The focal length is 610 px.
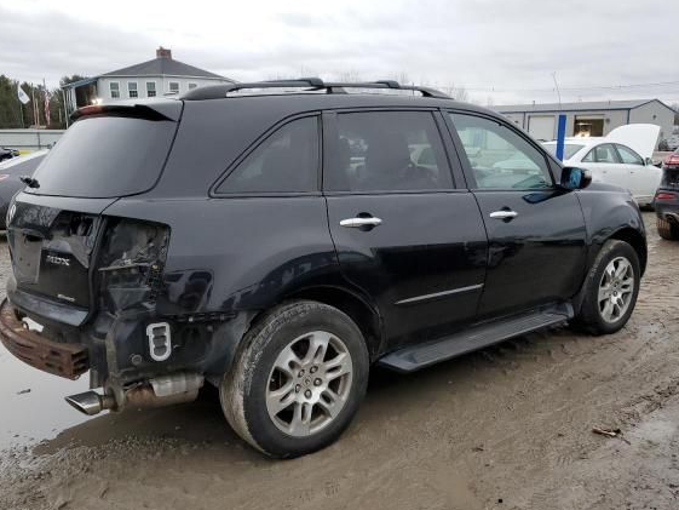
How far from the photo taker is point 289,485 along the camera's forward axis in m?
2.93

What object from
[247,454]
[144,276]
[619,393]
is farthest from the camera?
[619,393]

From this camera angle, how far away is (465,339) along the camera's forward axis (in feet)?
12.6

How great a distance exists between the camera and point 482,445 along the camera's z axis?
129 inches

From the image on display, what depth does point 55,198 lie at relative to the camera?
3093 millimetres

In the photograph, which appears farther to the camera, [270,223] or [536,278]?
[536,278]

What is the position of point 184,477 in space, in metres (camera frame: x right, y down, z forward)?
(-0.77, 1.11, 3.01)

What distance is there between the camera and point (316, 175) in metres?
3.24

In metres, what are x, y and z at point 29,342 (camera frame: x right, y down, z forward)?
(-1.55, 0.43, 3.02)

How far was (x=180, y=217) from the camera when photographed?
275 centimetres

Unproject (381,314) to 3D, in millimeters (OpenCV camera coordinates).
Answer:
(237, 332, 3393)

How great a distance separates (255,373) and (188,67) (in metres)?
56.8

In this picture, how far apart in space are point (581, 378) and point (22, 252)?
11.8ft

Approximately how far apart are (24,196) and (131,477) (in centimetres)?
163

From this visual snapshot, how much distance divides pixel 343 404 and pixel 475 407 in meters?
0.96

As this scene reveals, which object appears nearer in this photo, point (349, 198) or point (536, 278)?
point (349, 198)

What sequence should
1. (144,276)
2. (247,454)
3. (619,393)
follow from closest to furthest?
(144,276)
(247,454)
(619,393)

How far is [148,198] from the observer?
2.78 metres

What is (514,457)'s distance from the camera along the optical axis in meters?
3.15

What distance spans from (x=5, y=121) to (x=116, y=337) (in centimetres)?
8243

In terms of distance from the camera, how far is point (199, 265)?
2.74 meters

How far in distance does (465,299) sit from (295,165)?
1387mm

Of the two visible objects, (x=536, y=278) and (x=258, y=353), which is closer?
(x=258, y=353)
